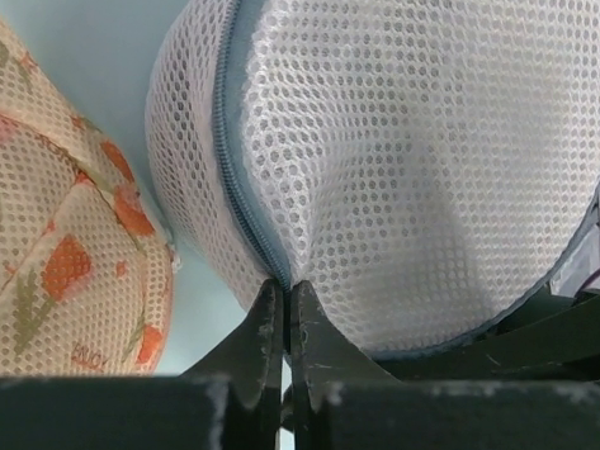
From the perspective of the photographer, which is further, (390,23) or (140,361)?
(140,361)

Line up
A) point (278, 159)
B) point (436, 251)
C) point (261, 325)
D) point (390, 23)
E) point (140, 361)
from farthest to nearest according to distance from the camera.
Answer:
point (140, 361) > point (436, 251) > point (390, 23) > point (278, 159) > point (261, 325)

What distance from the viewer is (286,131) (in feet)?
0.440

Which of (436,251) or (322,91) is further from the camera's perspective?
(436,251)

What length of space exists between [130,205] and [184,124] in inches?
2.44

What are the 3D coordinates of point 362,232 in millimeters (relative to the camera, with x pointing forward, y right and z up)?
(169, 21, -3)

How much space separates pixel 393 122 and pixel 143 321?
0.423ft

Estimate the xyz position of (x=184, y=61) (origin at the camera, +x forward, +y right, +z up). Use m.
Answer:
(0.150, -0.035, 0.049)

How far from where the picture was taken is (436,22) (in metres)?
0.161

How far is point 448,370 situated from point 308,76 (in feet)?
0.314

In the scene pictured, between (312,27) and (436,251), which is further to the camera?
(436,251)

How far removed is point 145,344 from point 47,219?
0.073m

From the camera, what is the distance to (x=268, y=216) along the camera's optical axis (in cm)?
13.4

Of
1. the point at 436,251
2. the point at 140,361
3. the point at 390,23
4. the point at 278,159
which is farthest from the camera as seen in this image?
the point at 140,361

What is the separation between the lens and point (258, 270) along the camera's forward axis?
143mm

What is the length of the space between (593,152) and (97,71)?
0.207m

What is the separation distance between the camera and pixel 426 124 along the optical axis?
17.2cm

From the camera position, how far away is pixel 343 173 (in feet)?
0.518

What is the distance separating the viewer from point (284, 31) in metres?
0.131

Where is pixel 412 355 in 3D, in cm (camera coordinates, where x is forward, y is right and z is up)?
(18.2, 4.2, -4.8)

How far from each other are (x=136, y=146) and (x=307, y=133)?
0.372 ft

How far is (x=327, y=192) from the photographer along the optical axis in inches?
6.03

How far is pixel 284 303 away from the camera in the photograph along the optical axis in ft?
0.411
